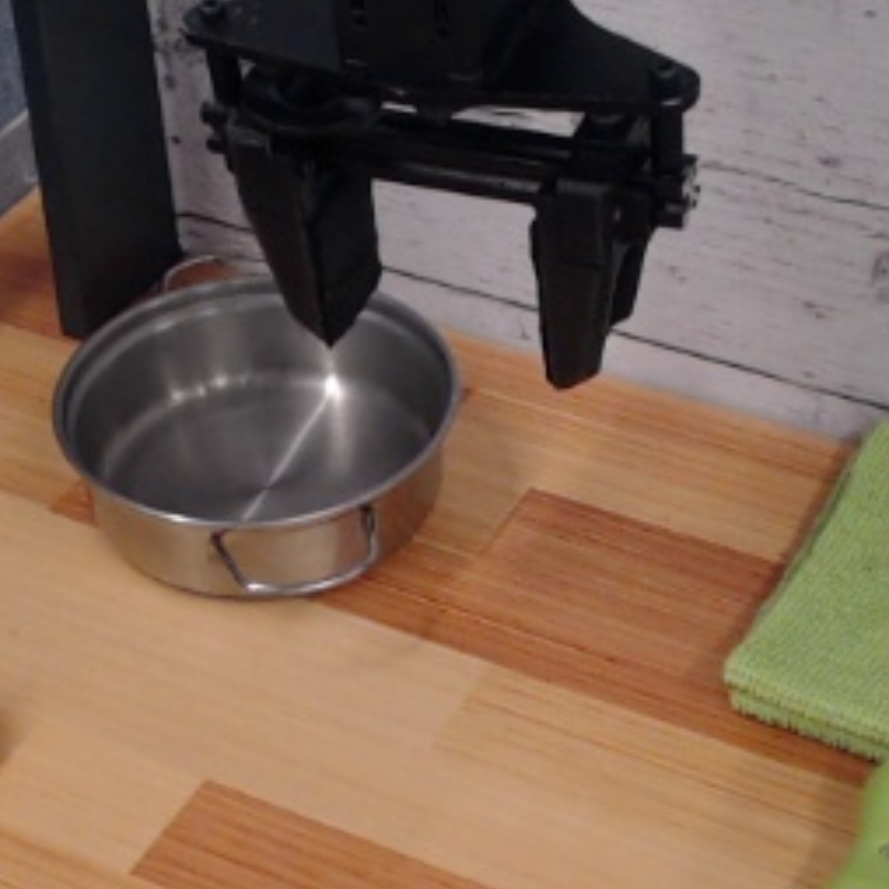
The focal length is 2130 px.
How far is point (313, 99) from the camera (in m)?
0.419
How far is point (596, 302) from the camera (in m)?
0.405
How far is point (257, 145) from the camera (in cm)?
40.8
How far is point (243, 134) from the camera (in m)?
0.409
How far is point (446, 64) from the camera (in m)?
0.381
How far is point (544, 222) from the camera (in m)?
0.395
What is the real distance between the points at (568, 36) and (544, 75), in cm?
1.3
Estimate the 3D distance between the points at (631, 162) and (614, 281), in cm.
2.2
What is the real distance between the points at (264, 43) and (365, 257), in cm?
6.0
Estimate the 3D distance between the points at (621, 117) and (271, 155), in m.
0.068
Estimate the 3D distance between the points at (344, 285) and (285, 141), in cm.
4.1
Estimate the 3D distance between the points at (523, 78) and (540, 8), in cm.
2.3
